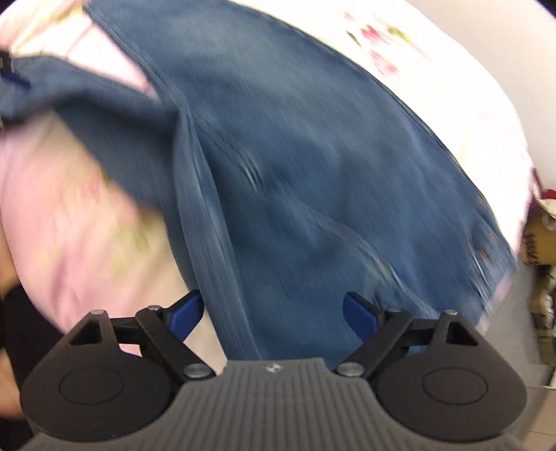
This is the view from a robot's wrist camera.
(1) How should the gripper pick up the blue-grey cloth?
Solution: Pinch a raised fold of the cloth and lift it slowly so that it doesn't drag the patterned fabric underneath.
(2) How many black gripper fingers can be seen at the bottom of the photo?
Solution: Two fingers
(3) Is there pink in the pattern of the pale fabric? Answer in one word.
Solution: Yes
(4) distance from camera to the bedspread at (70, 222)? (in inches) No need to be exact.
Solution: 8
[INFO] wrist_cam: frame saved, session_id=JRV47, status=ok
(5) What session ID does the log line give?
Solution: The session ID in the log line is JRV47.
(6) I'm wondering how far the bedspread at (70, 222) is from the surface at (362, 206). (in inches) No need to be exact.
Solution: 13
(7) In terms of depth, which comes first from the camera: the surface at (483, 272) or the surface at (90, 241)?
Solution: surface at (90, 241)
